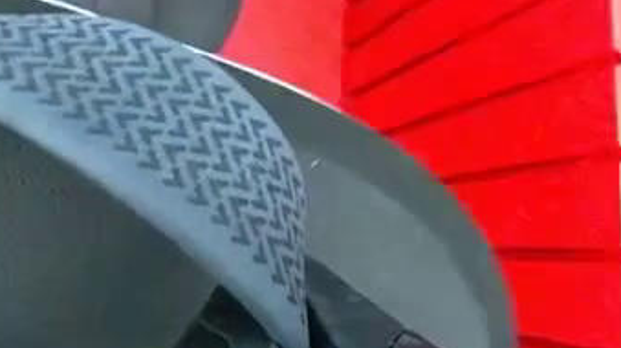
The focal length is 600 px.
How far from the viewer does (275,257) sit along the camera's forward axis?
0.083 meters

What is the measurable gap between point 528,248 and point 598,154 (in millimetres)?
43

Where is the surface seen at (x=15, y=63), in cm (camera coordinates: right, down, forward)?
(-4.0, -1.5, 7.6)

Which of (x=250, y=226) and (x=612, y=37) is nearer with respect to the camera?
(x=250, y=226)

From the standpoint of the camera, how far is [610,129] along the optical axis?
0.659 ft

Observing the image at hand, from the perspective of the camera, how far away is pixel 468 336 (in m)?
0.164

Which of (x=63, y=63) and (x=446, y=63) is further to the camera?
(x=446, y=63)

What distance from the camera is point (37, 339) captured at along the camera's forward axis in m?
0.119

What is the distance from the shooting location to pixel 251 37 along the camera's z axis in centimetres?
34.9

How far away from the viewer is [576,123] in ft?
0.701

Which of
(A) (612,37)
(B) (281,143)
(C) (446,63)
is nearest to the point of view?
(B) (281,143)

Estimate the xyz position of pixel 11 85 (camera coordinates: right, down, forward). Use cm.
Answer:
(-3.9, -1.2, 7.3)

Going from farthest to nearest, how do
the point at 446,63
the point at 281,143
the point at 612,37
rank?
1. the point at 446,63
2. the point at 612,37
3. the point at 281,143

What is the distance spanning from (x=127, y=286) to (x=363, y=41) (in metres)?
0.264

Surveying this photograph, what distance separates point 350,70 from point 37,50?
11.55 inches

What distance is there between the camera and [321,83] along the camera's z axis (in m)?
0.365

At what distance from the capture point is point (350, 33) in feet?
1.199

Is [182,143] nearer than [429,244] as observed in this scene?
Yes

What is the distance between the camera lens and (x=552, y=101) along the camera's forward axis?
22.3 centimetres

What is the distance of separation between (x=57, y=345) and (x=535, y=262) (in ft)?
0.557

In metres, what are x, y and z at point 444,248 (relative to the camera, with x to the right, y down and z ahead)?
(0.033, 0.019, 0.158)

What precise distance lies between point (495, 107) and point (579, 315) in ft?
0.283
